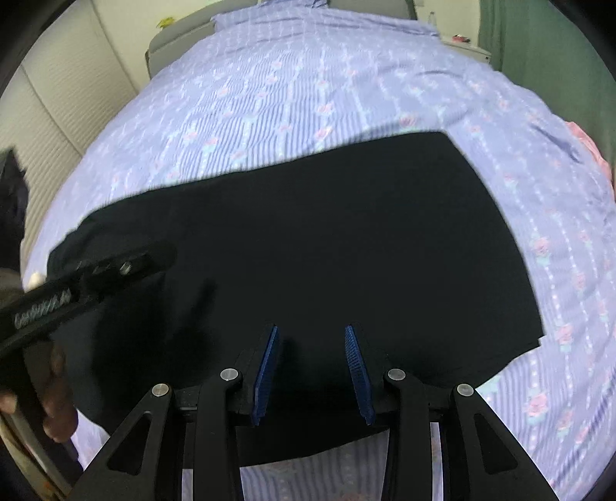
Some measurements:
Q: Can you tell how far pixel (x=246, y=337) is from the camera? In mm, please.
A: It's about 155 mm away.
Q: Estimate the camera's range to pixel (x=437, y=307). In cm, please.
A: Around 13.9 cm.
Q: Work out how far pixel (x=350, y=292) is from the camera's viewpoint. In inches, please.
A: Somewhere near 6.1 in.
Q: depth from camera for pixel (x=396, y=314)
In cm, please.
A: About 14.4 cm.
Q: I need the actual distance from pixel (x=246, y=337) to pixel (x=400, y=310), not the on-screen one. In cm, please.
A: 10.5 cm or so.
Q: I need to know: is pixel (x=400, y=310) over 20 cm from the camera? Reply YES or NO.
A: NO
